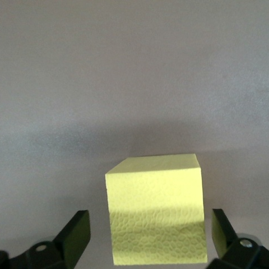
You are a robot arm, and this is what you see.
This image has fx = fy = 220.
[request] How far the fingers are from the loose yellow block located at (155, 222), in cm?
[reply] 3.1 centimetres
